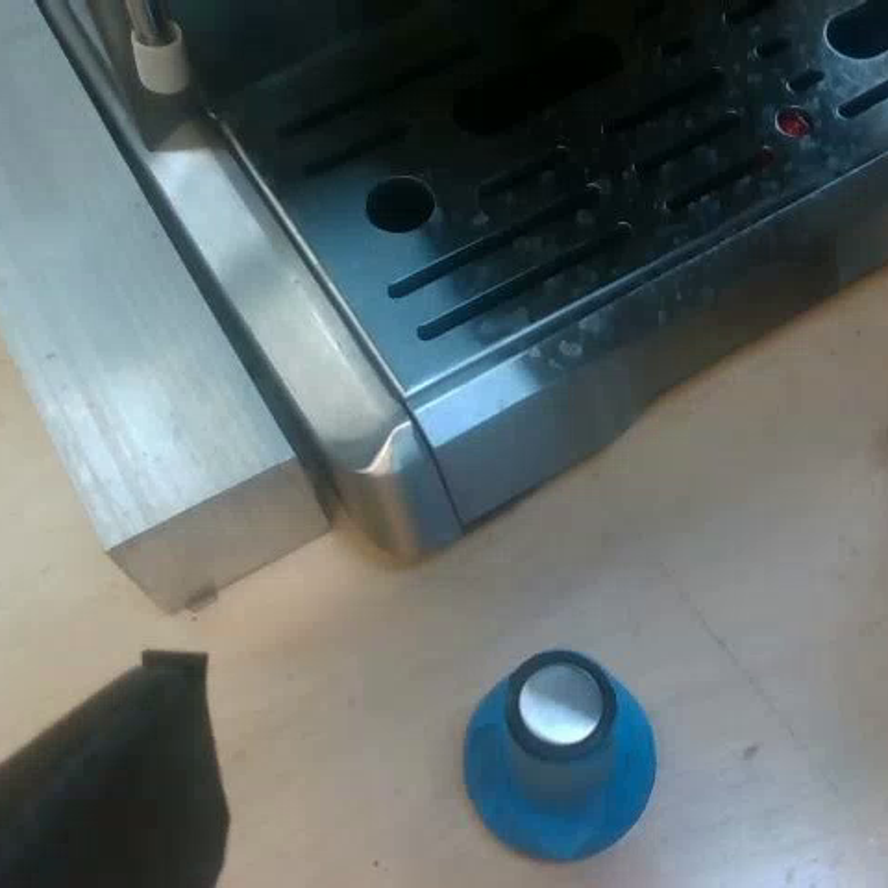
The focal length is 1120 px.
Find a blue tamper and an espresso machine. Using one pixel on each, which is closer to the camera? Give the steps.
Blue tamper: at (561, 757), depth ≈ 23.7 cm
Espresso machine: at (465, 226), depth ≈ 30.7 cm
Comparison: 23.7 < 30.7
Closer: blue tamper
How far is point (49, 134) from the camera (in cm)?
32.5
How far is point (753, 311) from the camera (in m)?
0.325
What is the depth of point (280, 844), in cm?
29.4
